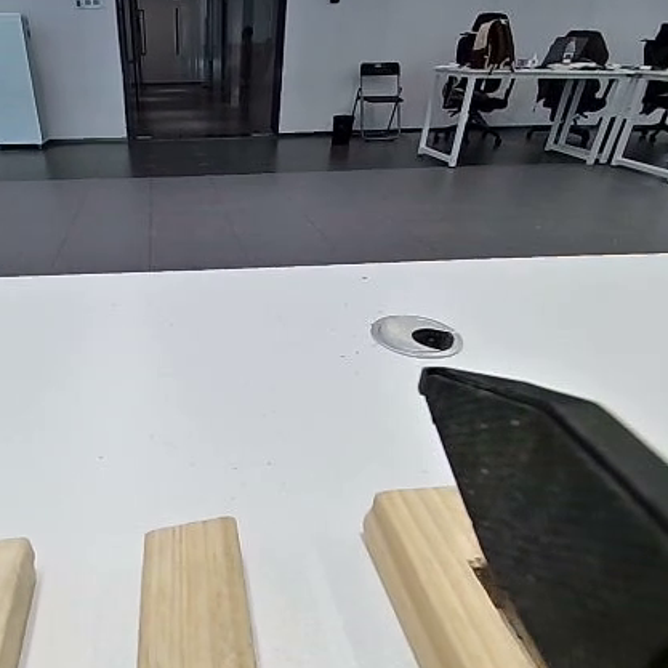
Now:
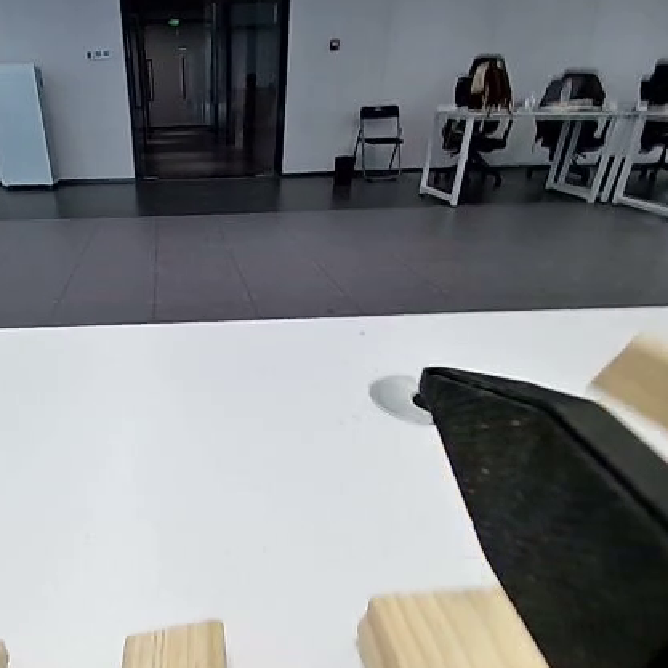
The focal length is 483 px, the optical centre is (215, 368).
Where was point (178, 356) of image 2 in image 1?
[181, 298]
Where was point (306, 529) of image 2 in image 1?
[311, 449]
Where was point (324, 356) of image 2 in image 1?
[325, 298]
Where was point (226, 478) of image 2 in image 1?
[233, 406]
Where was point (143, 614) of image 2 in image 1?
[159, 519]
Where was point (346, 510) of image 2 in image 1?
[349, 432]
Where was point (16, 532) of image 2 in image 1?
[33, 452]
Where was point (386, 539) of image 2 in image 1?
[387, 456]
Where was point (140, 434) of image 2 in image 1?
[147, 368]
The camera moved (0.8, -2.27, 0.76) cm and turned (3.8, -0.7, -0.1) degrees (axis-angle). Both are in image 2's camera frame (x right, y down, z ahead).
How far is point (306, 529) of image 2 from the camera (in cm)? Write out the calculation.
In image 1: (311, 449)
Lens distortion: small
Without the rotation = (311, 449) rotated by (-3.8, 0.7, 0.1) degrees = (318, 483)
Parallax in y = 483 − 529 = -46 px
Pixels from centre = 483 − 368 = 115 px
Depth = (focal length × move down − pixels from centre × move ahead) ÷ parallax = (483 × (-2.27) − 115 × 0.76) ÷ (-46) = (-1096.41 − 87.4) ÷ (-46) = -1183.81 ÷ (-46) = 25.7 cm
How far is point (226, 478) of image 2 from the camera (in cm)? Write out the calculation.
In image 1: (233, 406)
Lens distortion: small
Without the rotation = (233, 406) rotated by (-3.8, 0.7, 0.1) degrees = (239, 439)
Parallax in y = 439 − 478 = -39 px
Pixels from centre = 439 − 368 = 71 px
Depth = (focal length × move down − pixels from centre × move ahead) ÷ parallax = (483 × (-2.27) − 71 × 0.76) ÷ (-39) = (-1096.41 − 53.96) ÷ (-39) = -1150.37 ÷ (-39) = 29.5 cm
